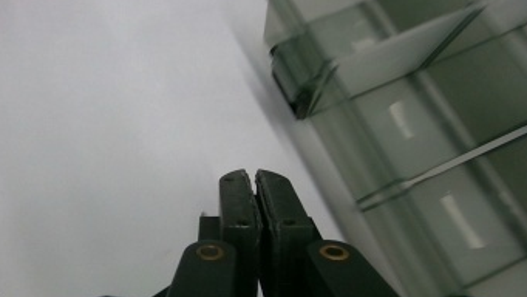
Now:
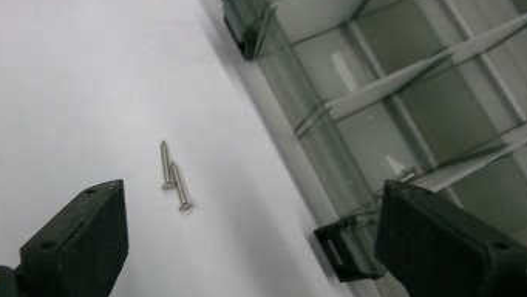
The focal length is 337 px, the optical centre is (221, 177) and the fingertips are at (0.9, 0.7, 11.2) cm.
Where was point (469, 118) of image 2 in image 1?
out of view
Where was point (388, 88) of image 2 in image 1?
[476, 153]
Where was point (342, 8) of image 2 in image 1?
[411, 58]
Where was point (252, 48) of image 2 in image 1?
[306, 108]
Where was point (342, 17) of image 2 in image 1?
[410, 67]
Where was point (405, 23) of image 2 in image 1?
[488, 69]
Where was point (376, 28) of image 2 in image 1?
[451, 76]
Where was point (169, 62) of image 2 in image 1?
[210, 122]
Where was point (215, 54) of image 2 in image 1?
[262, 112]
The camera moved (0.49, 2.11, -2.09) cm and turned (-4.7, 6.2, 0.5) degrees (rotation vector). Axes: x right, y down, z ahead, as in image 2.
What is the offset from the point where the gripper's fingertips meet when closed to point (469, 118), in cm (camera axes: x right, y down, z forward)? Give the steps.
In image 1: out of view, so can't triangulate
Depth by eye ≈ 14.6 cm
Right of the camera = (x − centre x) × depth ÷ focal length = (469 − 221) × 14.6 ÷ 337 = 10.7 cm
Down from the camera = (y − centre y) × depth ÷ focal length = (118 − 177) × 14.6 ÷ 337 = -2.6 cm
Offset = (right, down, depth) − fingertips = (10.7, -2.6, 14.6) − (0.9, 0.7, 11.2) = (9.8, -3.3, 3.4) cm
Between the fingers? no
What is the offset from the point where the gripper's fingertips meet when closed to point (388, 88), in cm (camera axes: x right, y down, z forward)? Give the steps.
In image 1: (476, 153)
Lens distortion: small
Corrected for the turn = (476, 153) rotated by (4.7, -6.2, -0.5) degrees = (424, 126)
Parallax in y = 126 − 88 = 38 px
Pixels from centre = 126 − 177 = -51 px
Depth = (focal length × move down − pixels from centre × move ahead) ÷ parallax = (337 × 2.11 − (-51) × (-2.09)) ÷ 38 = (711.07 − 106.59) ÷ 38 = 604.48 ÷ 38 = 15.9 cm
Right of the camera = (x − centre x) × depth ÷ focal length = (388 − 221) × 15.9 ÷ 337 = 7.9 cm
Down from the camera = (y − centre y) × depth ÷ focal length = (88 − 177) × 15.9 ÷ 337 = -4.2 cm
Offset = (right, down, depth) − fingertips = (7.9, -4.2, 15.9) − (0.9, 0.7, 11.2) = (7.0, -4.9, 4.7) cm
Between the fingers? no
